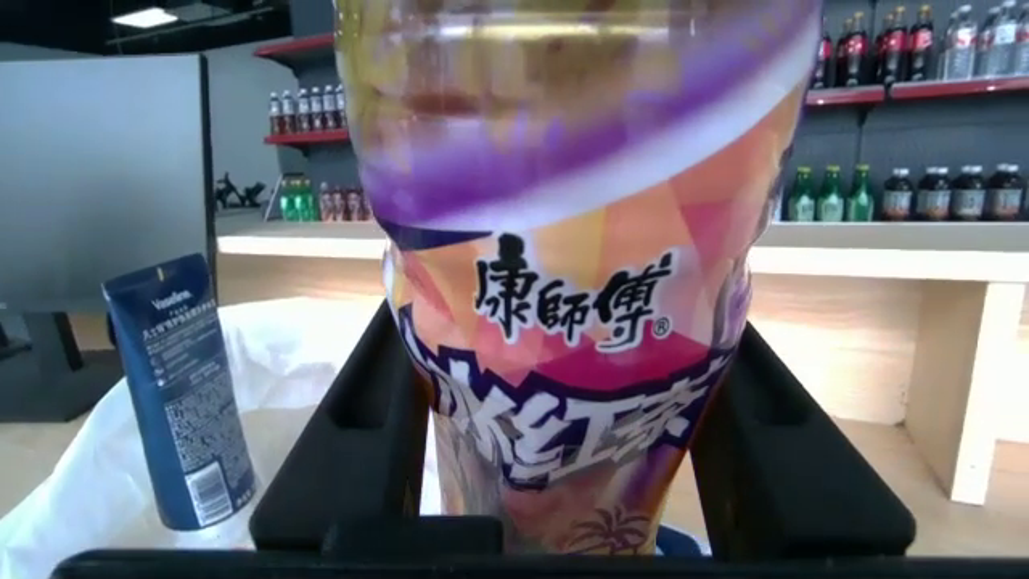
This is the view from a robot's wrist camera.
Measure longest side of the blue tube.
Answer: 17.5 centimeters
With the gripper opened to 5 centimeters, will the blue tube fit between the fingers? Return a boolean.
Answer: False
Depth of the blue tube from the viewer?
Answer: 32.2 centimeters
